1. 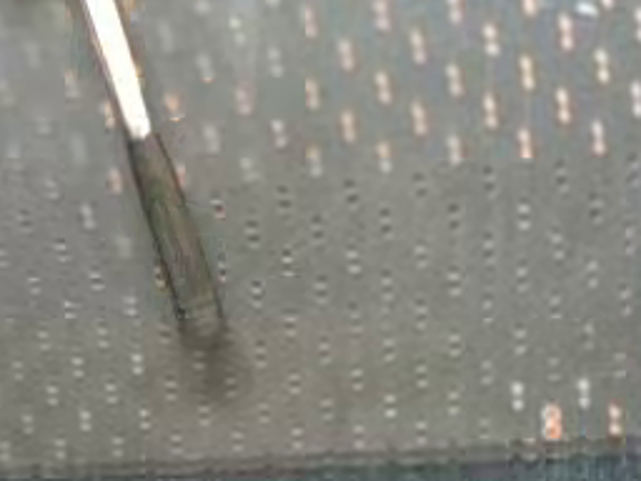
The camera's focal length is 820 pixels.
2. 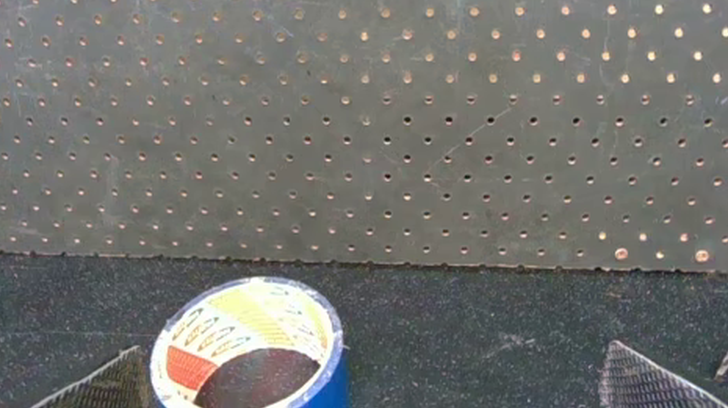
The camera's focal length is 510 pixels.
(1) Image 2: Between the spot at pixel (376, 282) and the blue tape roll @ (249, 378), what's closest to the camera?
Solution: blue tape roll @ (249, 378)
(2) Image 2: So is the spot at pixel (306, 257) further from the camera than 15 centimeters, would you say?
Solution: Yes
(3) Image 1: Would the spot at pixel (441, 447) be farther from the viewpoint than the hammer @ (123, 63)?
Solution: Yes
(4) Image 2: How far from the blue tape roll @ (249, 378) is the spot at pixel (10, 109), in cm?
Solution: 24.9
